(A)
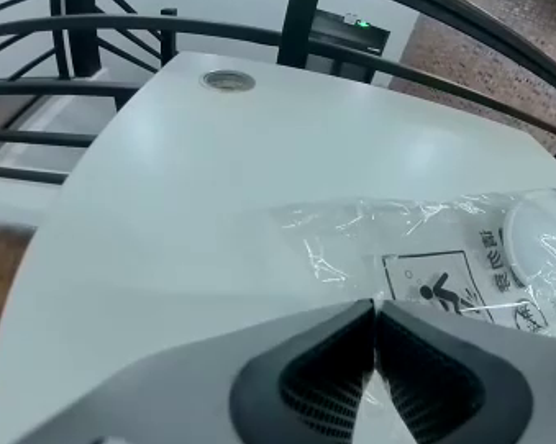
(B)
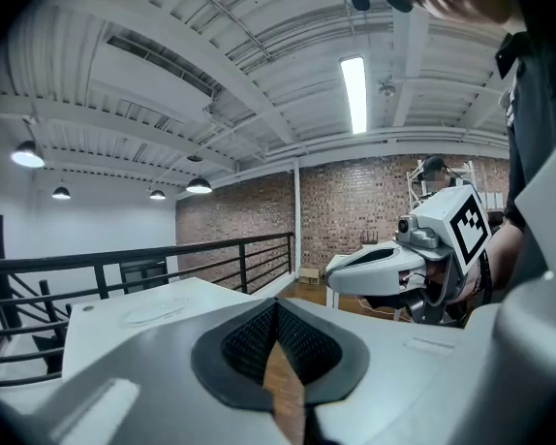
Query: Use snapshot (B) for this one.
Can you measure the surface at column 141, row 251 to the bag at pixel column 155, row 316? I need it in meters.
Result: 0.63
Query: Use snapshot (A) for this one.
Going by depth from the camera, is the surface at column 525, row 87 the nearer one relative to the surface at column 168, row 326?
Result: no
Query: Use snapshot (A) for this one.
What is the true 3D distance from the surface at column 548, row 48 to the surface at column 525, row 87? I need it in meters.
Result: 0.63
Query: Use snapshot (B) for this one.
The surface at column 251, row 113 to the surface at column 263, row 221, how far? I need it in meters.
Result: 2.39
